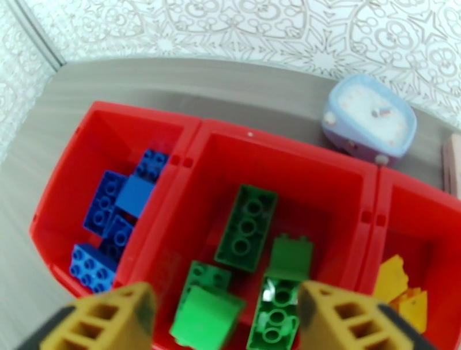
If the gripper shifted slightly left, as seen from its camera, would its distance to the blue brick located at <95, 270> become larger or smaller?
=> smaller
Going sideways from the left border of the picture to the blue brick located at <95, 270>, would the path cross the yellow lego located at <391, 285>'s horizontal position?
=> no
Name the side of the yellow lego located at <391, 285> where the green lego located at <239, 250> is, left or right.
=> left
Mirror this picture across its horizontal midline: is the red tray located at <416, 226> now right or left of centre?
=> right
